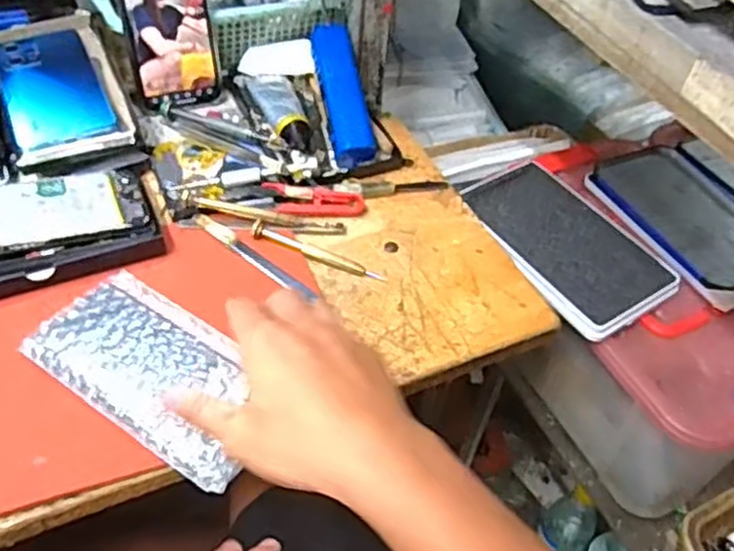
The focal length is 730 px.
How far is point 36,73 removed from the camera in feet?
2.057

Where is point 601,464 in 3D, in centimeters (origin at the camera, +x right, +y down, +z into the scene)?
(20.4, 16.5, 63.8)

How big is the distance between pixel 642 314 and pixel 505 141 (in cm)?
30.4

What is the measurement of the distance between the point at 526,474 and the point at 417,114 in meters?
0.566

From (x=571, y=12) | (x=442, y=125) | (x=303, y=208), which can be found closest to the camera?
(x=571, y=12)

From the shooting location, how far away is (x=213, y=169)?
618mm

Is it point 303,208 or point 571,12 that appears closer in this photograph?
point 571,12

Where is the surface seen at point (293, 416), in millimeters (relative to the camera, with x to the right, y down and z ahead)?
(-35, 67, 349)

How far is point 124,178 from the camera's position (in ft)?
1.916

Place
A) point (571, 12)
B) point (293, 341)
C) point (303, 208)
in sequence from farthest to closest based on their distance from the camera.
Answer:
point (303, 208) → point (571, 12) → point (293, 341)

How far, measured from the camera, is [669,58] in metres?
0.387

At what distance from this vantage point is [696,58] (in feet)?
1.221

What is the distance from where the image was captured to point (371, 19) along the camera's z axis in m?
0.633

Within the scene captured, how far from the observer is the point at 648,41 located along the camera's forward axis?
39.6 centimetres

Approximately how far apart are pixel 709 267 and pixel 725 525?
0.695ft

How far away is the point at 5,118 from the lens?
582mm

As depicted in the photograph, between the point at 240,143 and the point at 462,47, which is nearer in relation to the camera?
the point at 240,143

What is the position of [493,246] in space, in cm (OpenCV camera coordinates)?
(10.1, -2.3, 58.7)

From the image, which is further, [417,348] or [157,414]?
[417,348]

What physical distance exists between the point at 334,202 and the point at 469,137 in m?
0.288

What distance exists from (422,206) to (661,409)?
0.242 metres

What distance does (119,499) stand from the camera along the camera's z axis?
437 millimetres

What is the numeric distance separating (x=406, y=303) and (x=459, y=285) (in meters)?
0.046
